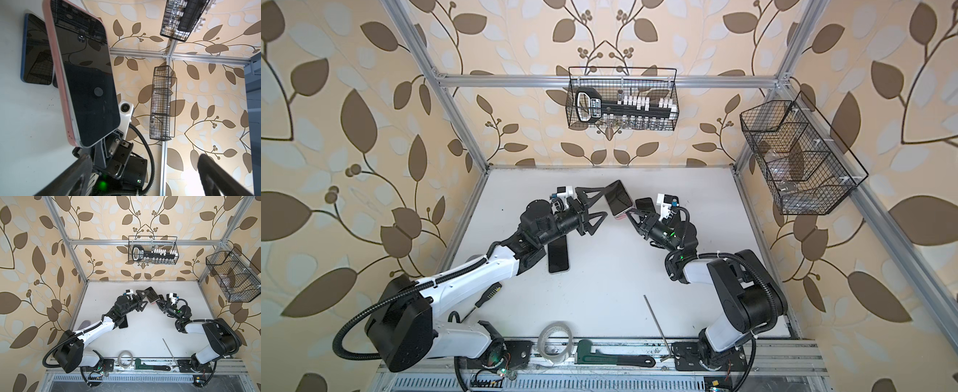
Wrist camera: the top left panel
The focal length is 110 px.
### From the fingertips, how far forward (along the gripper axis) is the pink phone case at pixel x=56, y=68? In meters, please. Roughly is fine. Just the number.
0.05

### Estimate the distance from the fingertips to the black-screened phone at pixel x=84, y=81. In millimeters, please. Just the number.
107

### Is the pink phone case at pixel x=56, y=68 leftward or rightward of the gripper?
left

